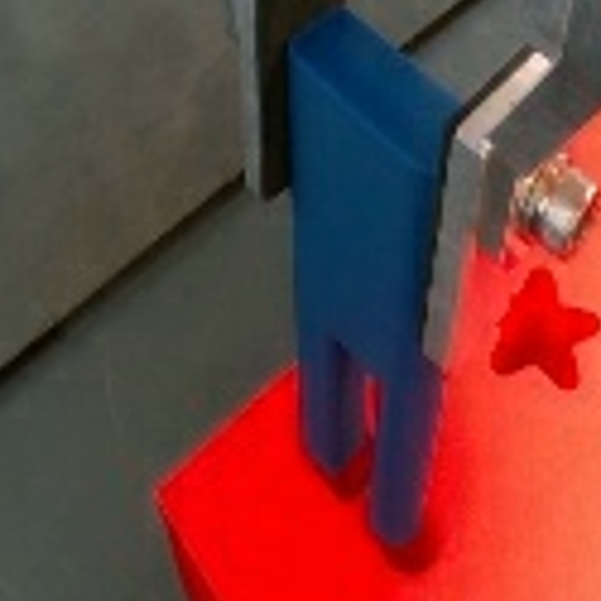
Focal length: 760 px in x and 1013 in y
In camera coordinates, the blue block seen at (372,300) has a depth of 147 millimetres.
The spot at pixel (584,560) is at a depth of 192 millimetres.
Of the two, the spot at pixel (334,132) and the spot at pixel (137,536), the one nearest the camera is the spot at pixel (334,132).
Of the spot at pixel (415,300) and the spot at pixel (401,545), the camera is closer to the spot at pixel (415,300).
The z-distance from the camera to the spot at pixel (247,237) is 327 millimetres.
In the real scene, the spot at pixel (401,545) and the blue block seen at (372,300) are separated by 71 millimetres, point to point.
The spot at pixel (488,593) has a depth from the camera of 189 millimetres.
